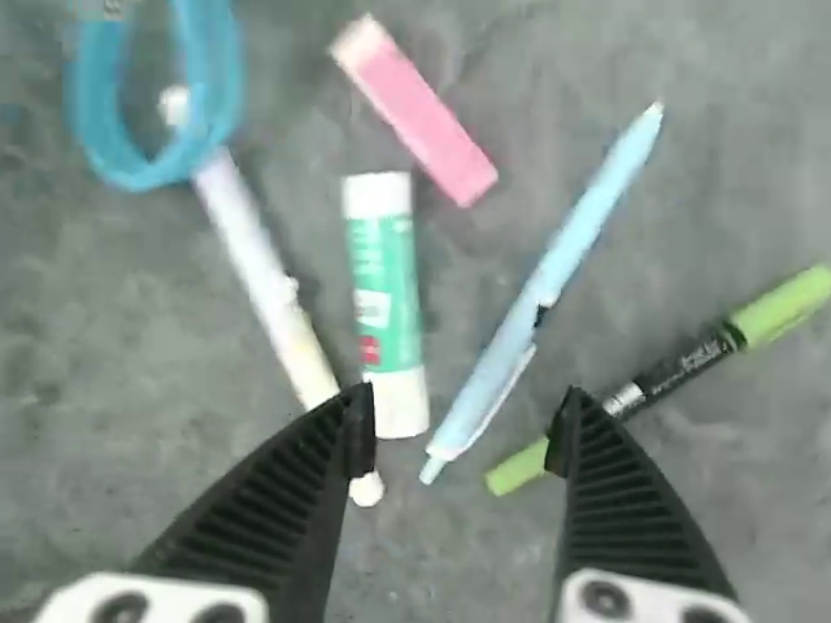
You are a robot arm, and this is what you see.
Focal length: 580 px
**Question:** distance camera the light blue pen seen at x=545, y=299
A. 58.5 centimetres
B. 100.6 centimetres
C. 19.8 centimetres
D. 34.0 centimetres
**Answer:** C

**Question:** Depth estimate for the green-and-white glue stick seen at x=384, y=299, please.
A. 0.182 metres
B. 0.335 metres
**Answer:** A

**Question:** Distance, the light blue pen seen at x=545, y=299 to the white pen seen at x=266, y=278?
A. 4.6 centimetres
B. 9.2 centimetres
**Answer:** B

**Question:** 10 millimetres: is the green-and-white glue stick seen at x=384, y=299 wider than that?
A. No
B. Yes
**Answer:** B

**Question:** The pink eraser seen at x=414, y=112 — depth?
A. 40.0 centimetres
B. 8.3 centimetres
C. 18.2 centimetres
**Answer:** C

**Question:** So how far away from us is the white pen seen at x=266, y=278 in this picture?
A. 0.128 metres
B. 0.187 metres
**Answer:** B

